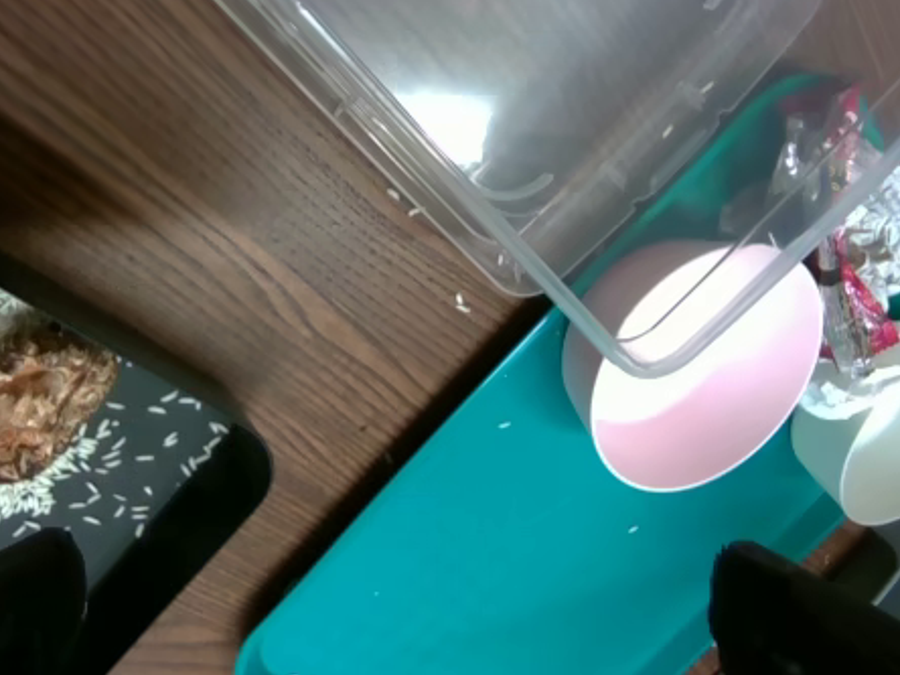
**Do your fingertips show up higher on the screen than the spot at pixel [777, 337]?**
no

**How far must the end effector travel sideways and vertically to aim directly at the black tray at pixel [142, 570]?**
left by 10.7 centimeters, down by 13.8 centimeters

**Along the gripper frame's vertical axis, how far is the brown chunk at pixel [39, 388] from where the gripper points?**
down by 4.0 centimeters

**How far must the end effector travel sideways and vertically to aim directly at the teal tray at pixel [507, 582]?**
right by 6.1 centimeters, down by 21.8 centimeters

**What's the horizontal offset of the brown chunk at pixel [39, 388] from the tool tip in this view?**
left by 11.9 centimeters

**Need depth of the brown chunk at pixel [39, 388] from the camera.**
~21.8 centimeters

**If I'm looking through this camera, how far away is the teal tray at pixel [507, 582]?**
~37.1 centimeters

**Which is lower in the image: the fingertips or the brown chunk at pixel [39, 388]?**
the fingertips

